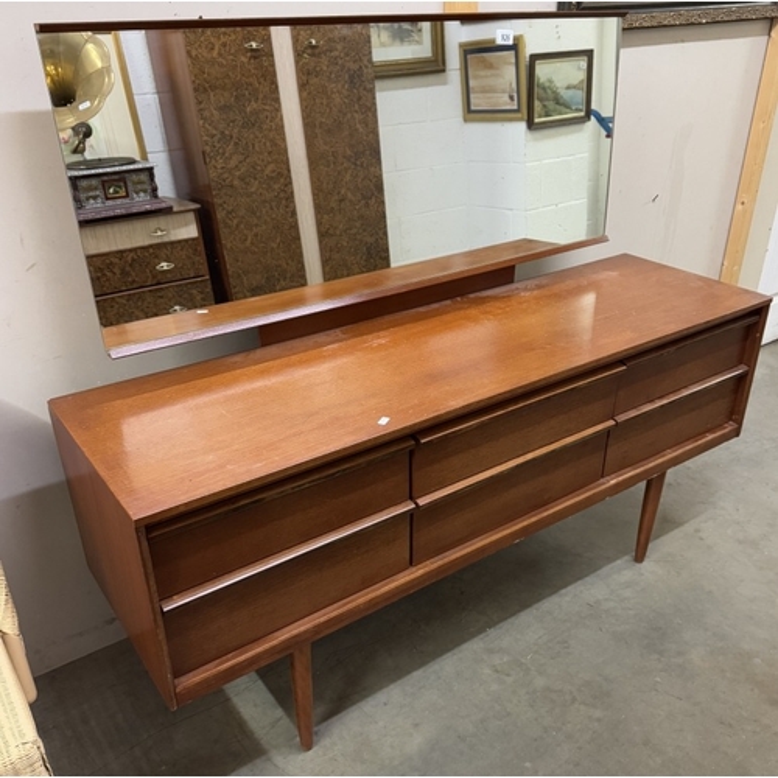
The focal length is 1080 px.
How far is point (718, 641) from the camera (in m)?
2.423
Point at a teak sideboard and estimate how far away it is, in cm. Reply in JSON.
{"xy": [386, 455], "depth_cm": 188.5}
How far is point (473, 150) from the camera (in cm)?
246.5
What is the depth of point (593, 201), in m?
2.754
